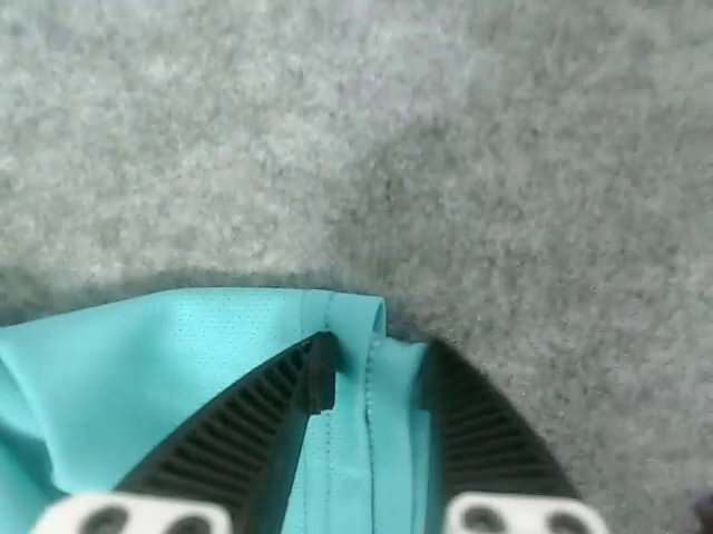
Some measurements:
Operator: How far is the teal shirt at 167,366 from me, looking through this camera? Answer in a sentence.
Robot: Along the camera's viewing axis, the teal shirt at 167,366 is 12.5 centimetres out.
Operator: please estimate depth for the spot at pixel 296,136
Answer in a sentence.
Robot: Seen from the camera, the spot at pixel 296,136 lies at a depth of 11.9 centimetres.
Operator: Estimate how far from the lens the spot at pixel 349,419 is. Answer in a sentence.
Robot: From the viewpoint of this photo, the spot at pixel 349,419 is 12.6 centimetres away.
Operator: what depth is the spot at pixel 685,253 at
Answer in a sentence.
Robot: Measured from the camera, the spot at pixel 685,253 is 12.5 centimetres away.
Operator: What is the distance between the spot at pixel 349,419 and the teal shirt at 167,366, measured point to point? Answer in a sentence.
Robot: Measured in 3D, the distance from the spot at pixel 349,419 to the teal shirt at 167,366 is 4.7 centimetres.
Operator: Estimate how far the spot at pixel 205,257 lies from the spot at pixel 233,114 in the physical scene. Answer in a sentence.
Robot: The straight-line distance between the spot at pixel 233,114 and the spot at pixel 205,257 is 3.6 centimetres.
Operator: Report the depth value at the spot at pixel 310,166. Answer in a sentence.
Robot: The spot at pixel 310,166 lies at roughly 12.0 centimetres from the camera.
